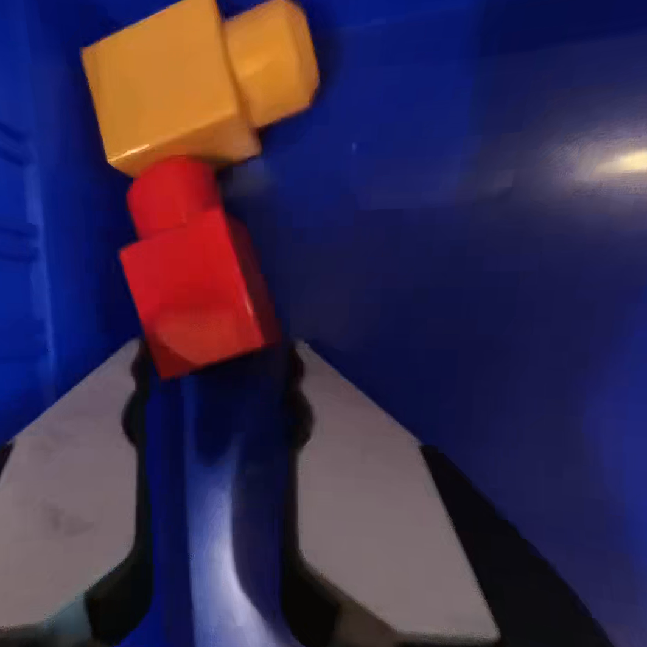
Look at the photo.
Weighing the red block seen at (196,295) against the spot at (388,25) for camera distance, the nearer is the red block seen at (196,295).
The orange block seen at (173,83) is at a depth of 13 centimeters.
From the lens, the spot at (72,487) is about 7 centimeters away.
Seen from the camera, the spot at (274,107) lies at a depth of 14 centimeters.
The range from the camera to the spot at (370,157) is 16 centimeters.
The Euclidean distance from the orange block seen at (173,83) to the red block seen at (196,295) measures 5 centimeters.
